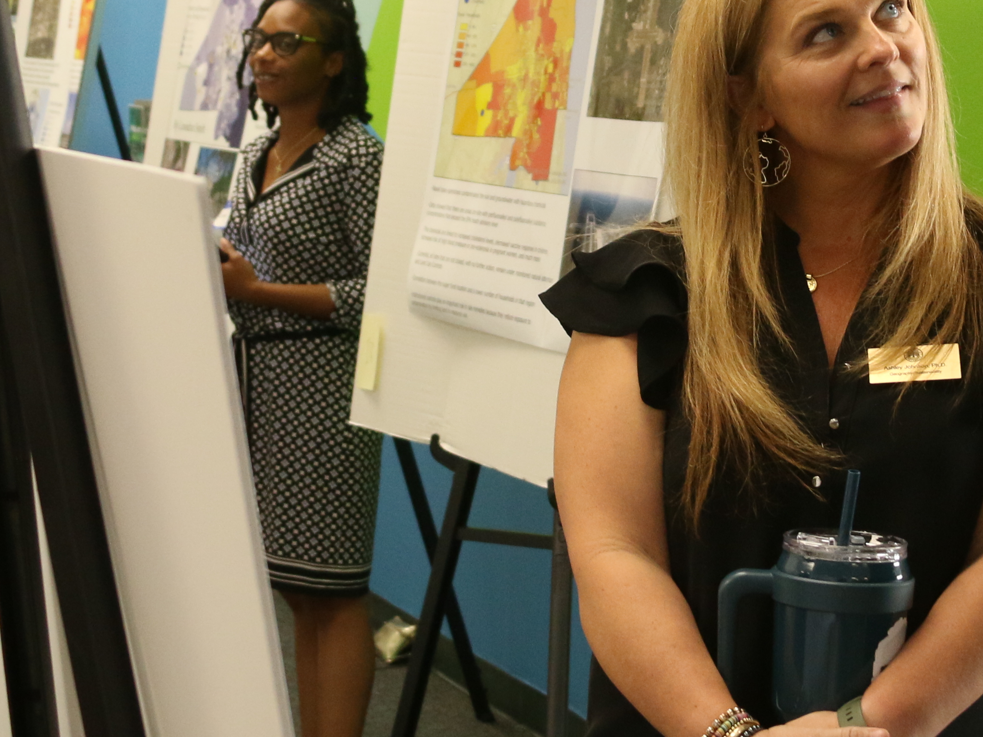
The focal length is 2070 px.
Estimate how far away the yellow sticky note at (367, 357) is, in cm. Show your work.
Edge pixels: (375, 313), (364, 391)
True size ≈ 13.5 cm
Size in pixels = sqrt((375 - 364)^2 + (391 - 313)^2) = 79 px
Distance = focal length * true size / size in pixels = 2070 * 13.5 / 79 = 353.7 cm
